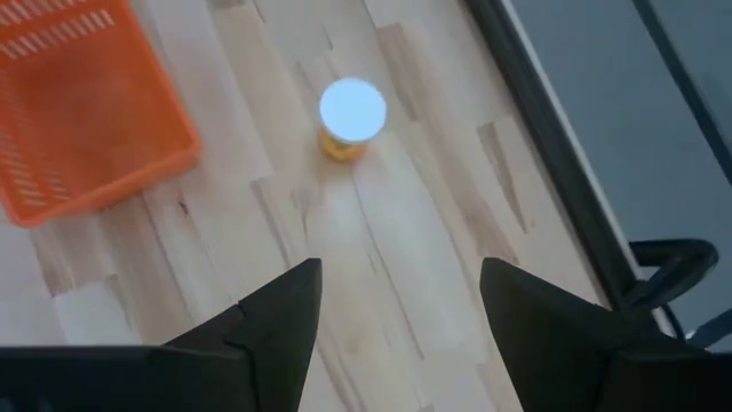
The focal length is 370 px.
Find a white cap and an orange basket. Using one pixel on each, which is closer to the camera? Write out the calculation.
White cap: pixel (351, 101), depth ≈ 24.7 cm
Orange basket: pixel (97, 136), depth ≈ 27.7 cm
Compare the depths: 24.7 < 27.7
Closer to the camera: white cap
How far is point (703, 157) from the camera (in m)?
1.40
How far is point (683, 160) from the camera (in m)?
1.38
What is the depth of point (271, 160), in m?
0.30
